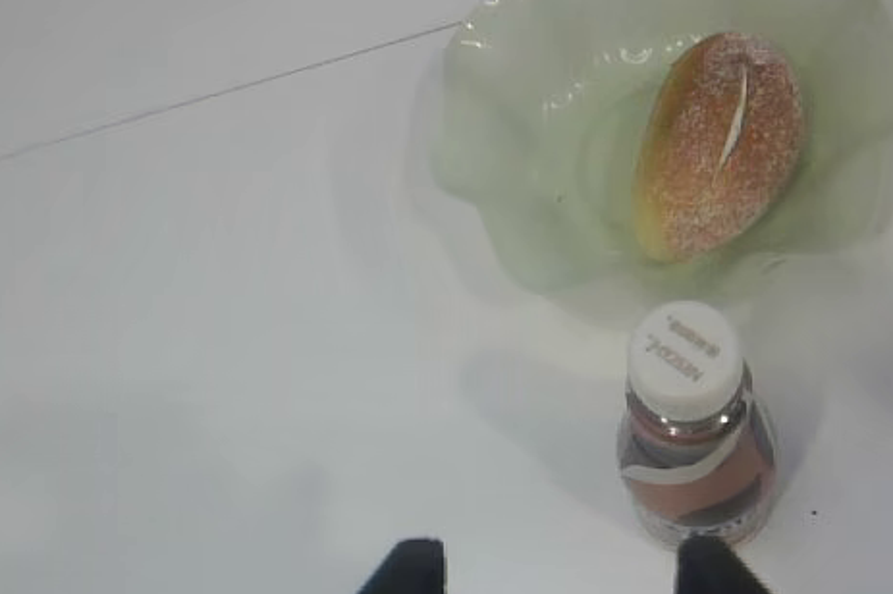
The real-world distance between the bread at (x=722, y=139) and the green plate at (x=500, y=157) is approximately 11.2 centimeters.
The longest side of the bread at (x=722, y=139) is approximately 10.2 centimeters.
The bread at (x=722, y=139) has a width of 6.6 centimeters.
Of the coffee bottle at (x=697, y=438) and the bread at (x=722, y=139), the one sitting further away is the bread.
